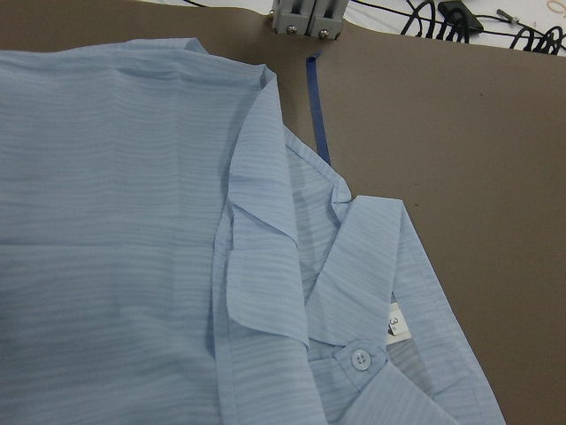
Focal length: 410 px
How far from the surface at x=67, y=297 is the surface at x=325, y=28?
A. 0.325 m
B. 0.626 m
A
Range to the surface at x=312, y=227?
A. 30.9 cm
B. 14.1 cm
A
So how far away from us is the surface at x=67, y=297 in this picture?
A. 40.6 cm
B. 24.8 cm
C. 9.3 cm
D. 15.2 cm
B
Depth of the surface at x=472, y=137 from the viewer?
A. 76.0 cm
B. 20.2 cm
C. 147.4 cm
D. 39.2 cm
D
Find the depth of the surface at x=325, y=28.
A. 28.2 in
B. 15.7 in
B
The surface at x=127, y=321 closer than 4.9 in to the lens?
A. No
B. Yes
A
